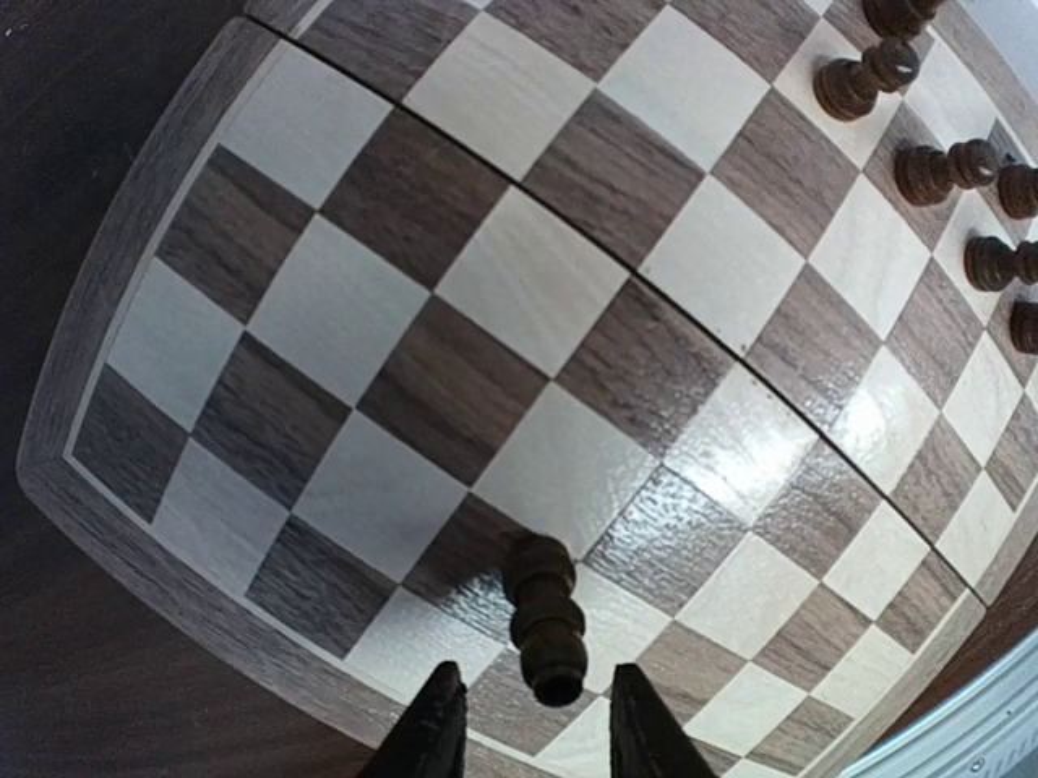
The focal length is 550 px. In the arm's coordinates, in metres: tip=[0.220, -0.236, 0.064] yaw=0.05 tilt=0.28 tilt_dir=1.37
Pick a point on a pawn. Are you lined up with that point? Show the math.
Pawn: at (849, 85)
Going straight down, the gripper lands at: (540, 689)
Gap right in the image ≈ 0.071 m
Gap up in the image ≈ 0.125 m
Image right, in the arm's axes = (cos(yaw), sin(yaw)) = (cos(0.05), sin(0.05)) = (0.999, 0.050)
Image up, in the arm's axes = (-sin(yaw), cos(yaw)) = (-0.050, 0.999)
Move = gap right * image right + gap up * image up = 0.071 * (0.999, 0.050) + 0.125 * (-0.050, 0.999) = (0.065, 0.128) m
Target = tip + move = (0.220, -0.236) + (0.065, 0.128) = (0.285, -0.108) m
Length of the move = sqrt(0.065^2 + 0.128^2) = 0.144 m
Lined up (within 0.02 m)? 0.144 >= 0.02, so no
